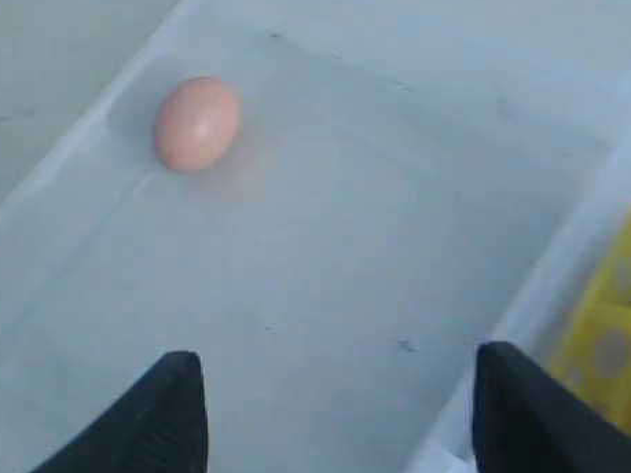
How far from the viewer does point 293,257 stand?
34.1cm

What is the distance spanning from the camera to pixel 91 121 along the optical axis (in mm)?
429

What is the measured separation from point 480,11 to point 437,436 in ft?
0.750

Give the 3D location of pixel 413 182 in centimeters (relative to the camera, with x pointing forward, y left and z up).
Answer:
(33.7, -4.9, 2.7)

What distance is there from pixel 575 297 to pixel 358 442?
10.9 cm

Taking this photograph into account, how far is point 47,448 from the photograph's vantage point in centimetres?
34.2

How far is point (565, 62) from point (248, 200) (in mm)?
179

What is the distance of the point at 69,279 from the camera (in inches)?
15.03

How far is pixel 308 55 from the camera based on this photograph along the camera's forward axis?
1.291 ft

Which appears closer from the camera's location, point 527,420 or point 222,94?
point 527,420

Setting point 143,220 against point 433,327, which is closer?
point 433,327

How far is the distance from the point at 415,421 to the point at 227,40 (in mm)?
257

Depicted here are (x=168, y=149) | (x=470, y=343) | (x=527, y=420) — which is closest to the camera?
(x=527, y=420)

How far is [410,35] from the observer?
377mm

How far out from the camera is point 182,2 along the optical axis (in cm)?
44.9

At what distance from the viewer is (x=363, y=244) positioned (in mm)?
332

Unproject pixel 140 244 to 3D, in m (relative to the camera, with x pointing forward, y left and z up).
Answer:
(0.376, 0.096, -0.004)
